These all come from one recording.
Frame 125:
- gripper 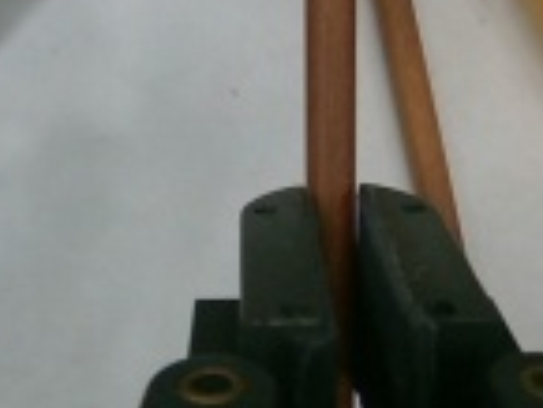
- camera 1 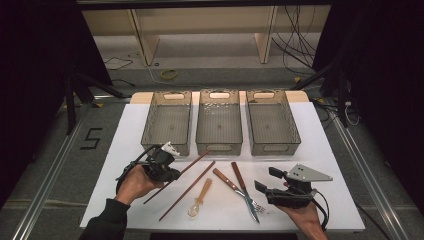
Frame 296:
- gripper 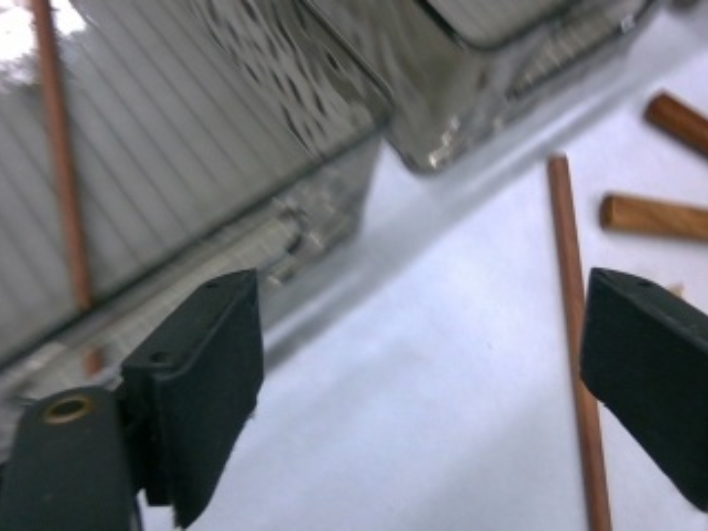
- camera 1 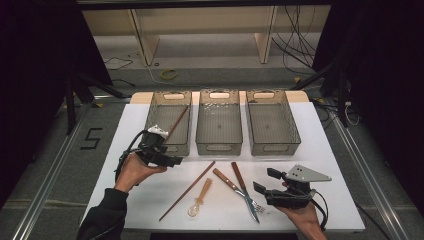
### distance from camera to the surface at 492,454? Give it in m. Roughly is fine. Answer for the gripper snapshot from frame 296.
0.17

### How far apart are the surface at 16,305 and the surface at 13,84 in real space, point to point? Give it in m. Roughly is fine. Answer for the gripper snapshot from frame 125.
0.05

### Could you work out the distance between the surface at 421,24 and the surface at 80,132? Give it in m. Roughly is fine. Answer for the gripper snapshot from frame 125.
0.08

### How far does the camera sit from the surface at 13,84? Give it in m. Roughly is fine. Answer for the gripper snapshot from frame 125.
0.17

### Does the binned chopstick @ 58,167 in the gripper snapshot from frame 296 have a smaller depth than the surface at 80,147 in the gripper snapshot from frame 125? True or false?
false

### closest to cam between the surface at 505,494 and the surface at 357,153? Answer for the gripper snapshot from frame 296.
surface at 357,153

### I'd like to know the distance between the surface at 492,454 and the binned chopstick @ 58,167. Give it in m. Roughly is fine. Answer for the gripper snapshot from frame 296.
0.20

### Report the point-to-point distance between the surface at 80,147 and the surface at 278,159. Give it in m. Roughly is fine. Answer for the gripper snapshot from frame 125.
0.04

